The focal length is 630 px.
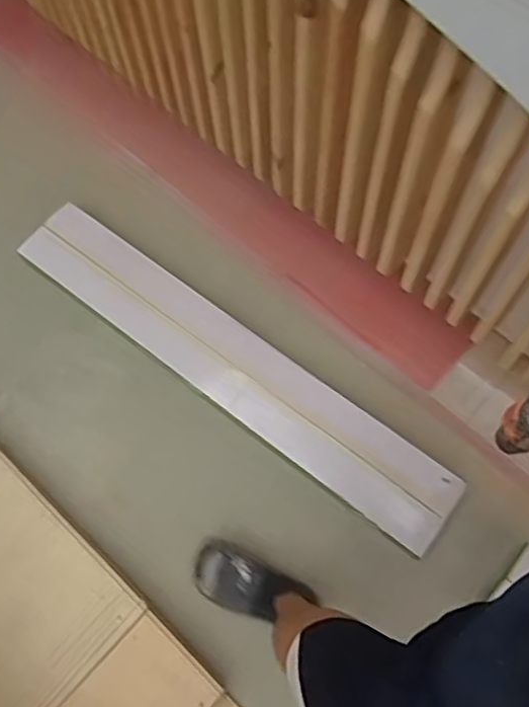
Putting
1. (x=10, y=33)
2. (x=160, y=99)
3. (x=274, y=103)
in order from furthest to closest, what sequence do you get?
(x=10, y=33) > (x=160, y=99) > (x=274, y=103)

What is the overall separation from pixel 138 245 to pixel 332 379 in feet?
2.064

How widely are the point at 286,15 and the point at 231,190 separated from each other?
0.554 m

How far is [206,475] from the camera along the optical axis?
54.98 inches

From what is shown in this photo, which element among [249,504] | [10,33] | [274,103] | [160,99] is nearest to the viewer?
[274,103]

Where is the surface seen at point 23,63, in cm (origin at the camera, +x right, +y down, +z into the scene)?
(-64.4, -77.5, 172.5)

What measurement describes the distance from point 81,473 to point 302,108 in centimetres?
88.7

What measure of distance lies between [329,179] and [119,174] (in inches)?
26.73

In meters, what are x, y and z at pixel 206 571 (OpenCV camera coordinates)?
(-0.114, 0.431, 1.245)

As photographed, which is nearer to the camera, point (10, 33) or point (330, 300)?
point (330, 300)

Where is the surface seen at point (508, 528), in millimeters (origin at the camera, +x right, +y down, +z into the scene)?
(510, 365, 1312)

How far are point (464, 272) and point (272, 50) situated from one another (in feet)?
1.716

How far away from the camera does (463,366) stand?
4.430ft

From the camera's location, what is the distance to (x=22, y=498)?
1312mm

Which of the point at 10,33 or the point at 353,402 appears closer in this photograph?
the point at 353,402

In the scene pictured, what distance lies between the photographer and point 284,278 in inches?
58.96

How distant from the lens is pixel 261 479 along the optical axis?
1.386 m

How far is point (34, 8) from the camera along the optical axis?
5.361ft

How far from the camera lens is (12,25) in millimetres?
1696

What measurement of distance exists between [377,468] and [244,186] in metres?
0.725

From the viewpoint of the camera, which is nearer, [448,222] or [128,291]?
[448,222]

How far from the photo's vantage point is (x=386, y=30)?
0.898m

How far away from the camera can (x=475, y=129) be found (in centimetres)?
91.6
